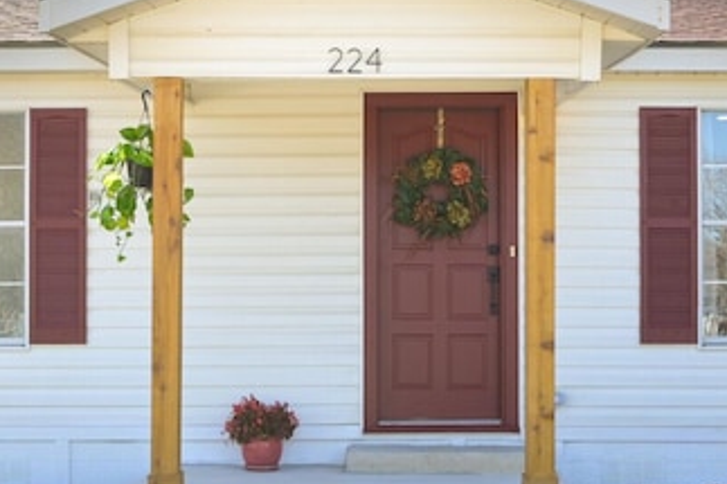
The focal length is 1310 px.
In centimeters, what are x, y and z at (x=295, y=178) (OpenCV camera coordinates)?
(-43, -40, 836)

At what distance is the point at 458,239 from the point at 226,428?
191 cm

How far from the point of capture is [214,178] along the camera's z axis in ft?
27.4

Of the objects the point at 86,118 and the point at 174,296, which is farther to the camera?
the point at 86,118

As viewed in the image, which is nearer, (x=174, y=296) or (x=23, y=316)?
(x=174, y=296)

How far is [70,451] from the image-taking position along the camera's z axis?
27.1 ft

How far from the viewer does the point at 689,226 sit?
8.33 m

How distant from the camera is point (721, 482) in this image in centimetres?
831

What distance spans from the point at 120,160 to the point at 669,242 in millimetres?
3499

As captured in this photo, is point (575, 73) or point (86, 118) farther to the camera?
point (86, 118)

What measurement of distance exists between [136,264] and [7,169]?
104 cm

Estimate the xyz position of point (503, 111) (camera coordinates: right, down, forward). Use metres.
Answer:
(0.90, -0.84, 8.48)

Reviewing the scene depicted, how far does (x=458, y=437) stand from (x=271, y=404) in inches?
47.3

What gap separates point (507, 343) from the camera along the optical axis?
8.34 meters

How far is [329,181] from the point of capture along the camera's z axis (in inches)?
329

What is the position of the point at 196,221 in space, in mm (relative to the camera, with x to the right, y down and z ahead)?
(-1063, -129, 8339)

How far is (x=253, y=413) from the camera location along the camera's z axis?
795cm

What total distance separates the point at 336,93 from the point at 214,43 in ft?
6.02

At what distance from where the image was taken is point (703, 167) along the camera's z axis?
27.6 ft

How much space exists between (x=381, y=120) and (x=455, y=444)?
7.03ft

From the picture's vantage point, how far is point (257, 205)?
329 inches
